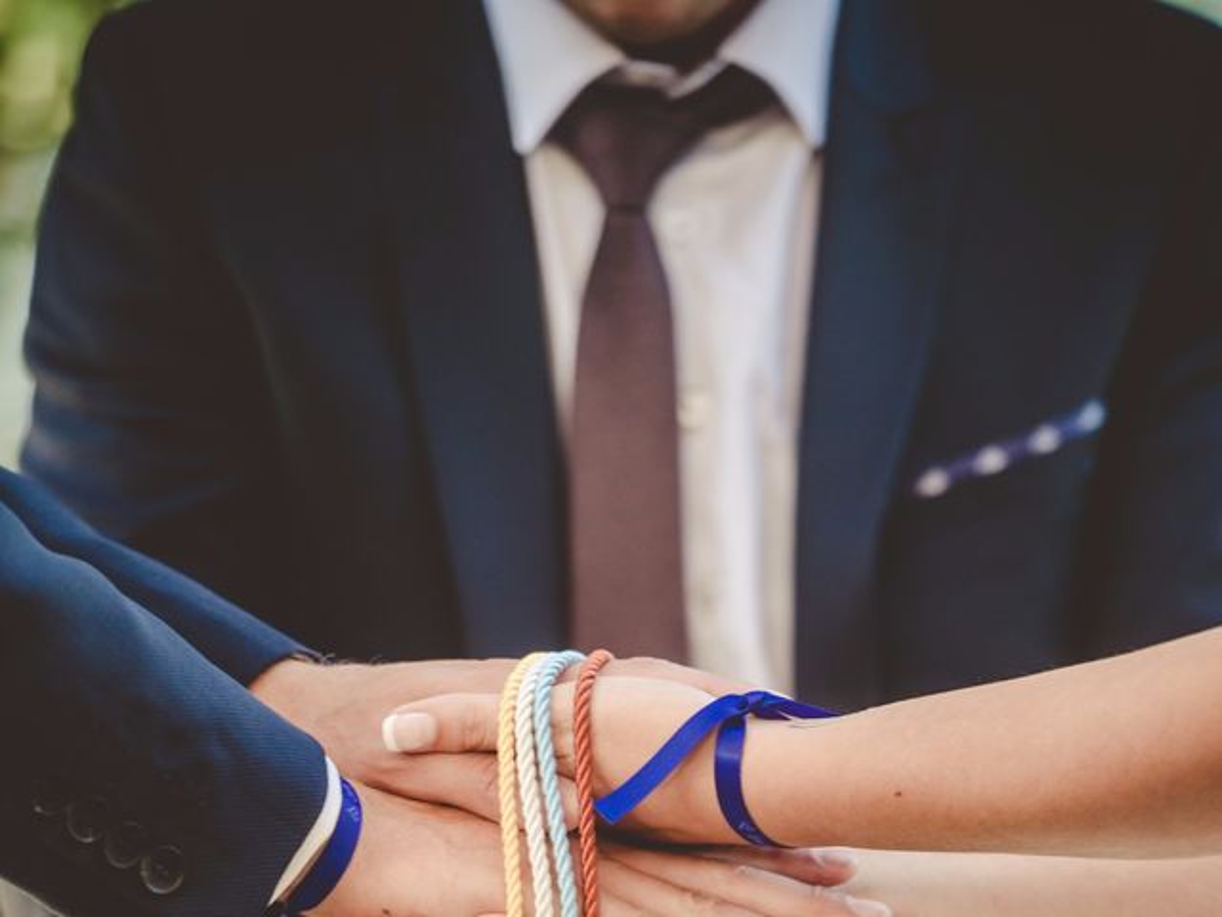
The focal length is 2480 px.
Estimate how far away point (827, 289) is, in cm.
112.2
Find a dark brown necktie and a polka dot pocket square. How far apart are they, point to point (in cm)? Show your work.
Dark brown necktie: at (632, 365), depth ~ 111.2 cm
Polka dot pocket square: at (1011, 451), depth ~ 115.2 cm
Gap across the image ~ 18.0 cm
Depth gap = 115.2 - 111.2 = 4.0 cm
Straight-line distance = sqrt(gap across the image**2 + depth gap**2) = sqrt(18.0**2 + 4.0**2) = 18.4 cm
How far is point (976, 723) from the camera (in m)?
0.860
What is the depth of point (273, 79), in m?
1.149
